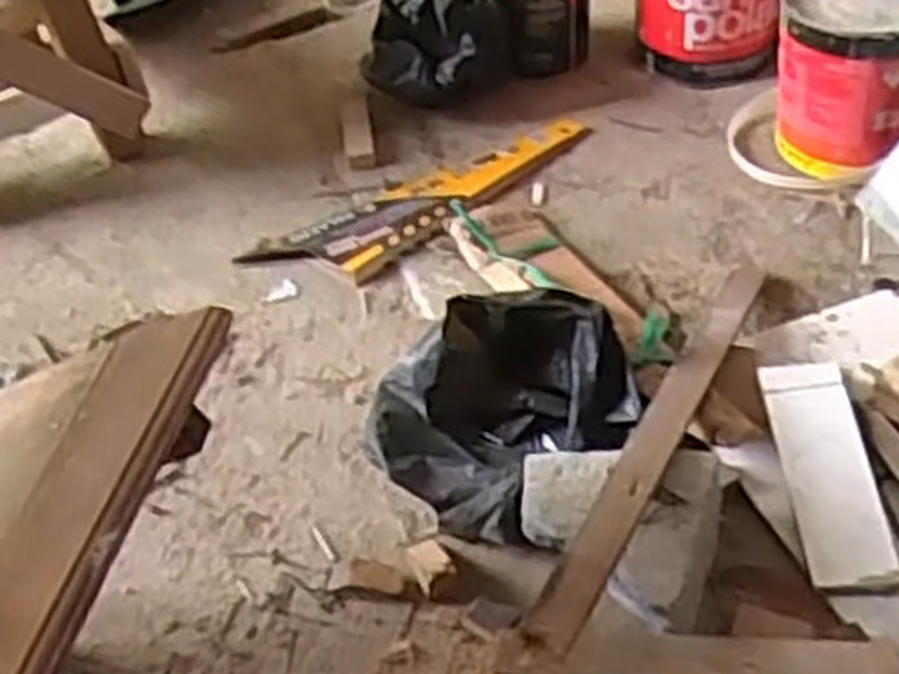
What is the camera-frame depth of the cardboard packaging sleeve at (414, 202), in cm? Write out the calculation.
Edges: (246, 265), (579, 121)
Actual span parallel to the image plane ≈ 33.9 cm
Span in pixels = √((579 - 246)² + (265 - 121)²) = 363 px
Focal length ≈ 1220 px
Distance = focal length × actual span / span in pixels = 1220 × 33.9 / 363 = 113.9 cm
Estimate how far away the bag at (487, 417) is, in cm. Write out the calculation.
Edges: (601, 305), (418, 500)
Actual span parallel to the image plane ≈ 19.4 cm
Span in pixels = √((601 - 418)² + (500 - 305)²) = 267 px
Distance = focal length × actual span / span in pixels = 1220 × 19.4 / 267 = 88.6 cm
